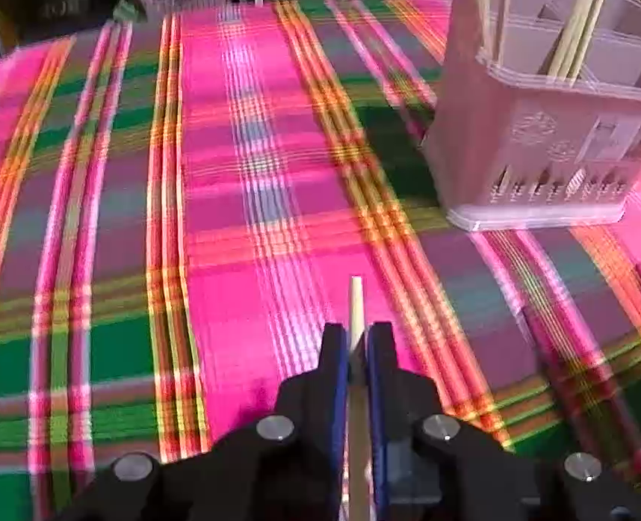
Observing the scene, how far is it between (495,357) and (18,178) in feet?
1.166

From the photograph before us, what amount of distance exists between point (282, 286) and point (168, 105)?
0.666 ft

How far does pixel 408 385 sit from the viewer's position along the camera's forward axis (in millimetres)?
96

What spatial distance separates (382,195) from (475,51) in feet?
0.366

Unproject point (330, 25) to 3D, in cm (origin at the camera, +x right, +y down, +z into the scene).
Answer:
(0.8, -24.9, 44.6)

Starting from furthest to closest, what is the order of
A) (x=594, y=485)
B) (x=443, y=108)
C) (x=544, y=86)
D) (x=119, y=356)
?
(x=443, y=108)
(x=119, y=356)
(x=544, y=86)
(x=594, y=485)

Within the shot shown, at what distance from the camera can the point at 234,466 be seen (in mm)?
74

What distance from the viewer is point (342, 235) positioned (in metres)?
0.274

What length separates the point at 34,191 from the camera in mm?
292

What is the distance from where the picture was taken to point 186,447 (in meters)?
0.197

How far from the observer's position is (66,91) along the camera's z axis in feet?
1.212

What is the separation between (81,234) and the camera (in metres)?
0.270

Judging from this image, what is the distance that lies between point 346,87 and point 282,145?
94mm

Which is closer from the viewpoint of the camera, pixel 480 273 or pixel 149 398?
pixel 149 398

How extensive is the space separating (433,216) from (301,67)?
20.0 centimetres

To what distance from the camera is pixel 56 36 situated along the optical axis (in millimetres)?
1003

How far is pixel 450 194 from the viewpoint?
28.2 centimetres

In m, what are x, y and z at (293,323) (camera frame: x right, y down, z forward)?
(-0.014, 0.033, 0.238)

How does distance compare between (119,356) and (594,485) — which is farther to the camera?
(119,356)

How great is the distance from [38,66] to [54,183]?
21.8 centimetres

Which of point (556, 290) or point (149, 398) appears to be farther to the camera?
point (556, 290)

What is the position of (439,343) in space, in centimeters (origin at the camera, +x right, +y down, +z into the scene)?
(6.1, 4.4, 23.2)

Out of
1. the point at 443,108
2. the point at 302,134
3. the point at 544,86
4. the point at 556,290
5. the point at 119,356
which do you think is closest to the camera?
the point at 544,86
